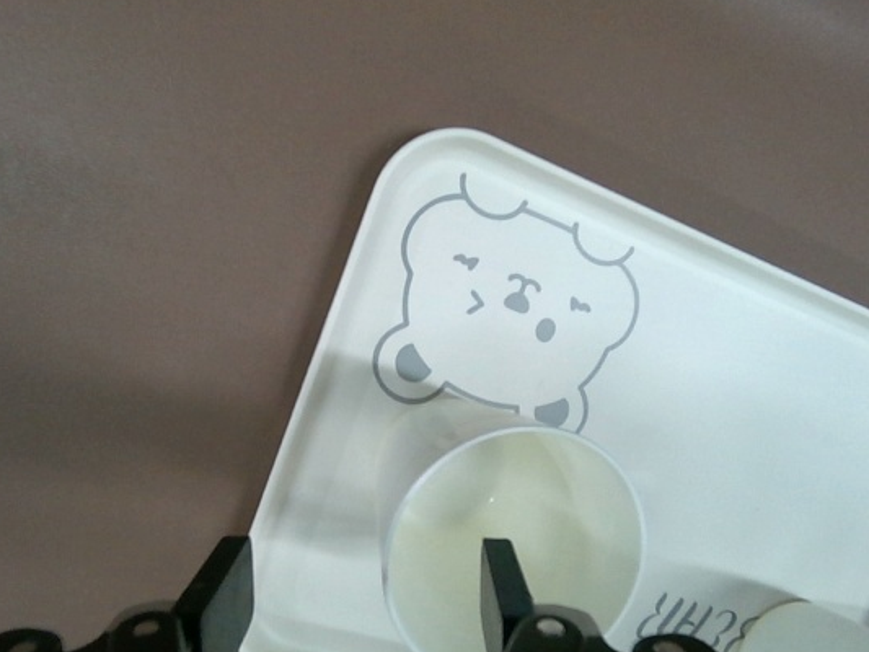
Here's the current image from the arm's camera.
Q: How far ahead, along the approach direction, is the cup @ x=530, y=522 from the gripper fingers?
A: 79 mm.
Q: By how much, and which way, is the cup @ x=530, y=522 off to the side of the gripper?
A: 59 mm right.
